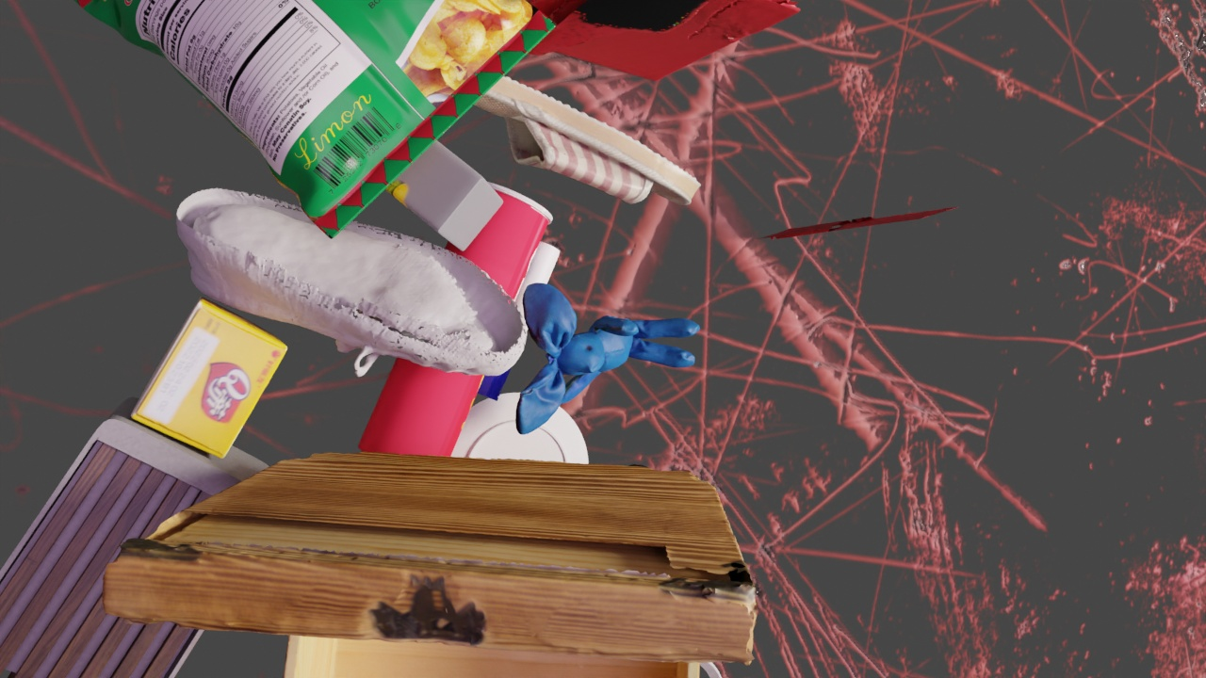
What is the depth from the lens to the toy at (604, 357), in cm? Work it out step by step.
Edge pixels: (527, 327), (698, 327)
Real size parallel to the image plane ≈ 14.0 cm
Size in the image = 698 - 527 = 171 px
Focal length ≈ 860 px
Distance = focal length · real size / size in the image = 860 · 14.0 / 171 = 70.4 cm
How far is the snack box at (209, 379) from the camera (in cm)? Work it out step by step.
Edge pixels: (246, 320), (175, 440)
Real size parallel to the image plane ≈ 9.3 cm
Size in the image = √((246 - 175)² + (440 - 320)²) = 139 px
Distance = focal length · real size / size in the image = 860 · 9.3 / 139 = 57.5 cm
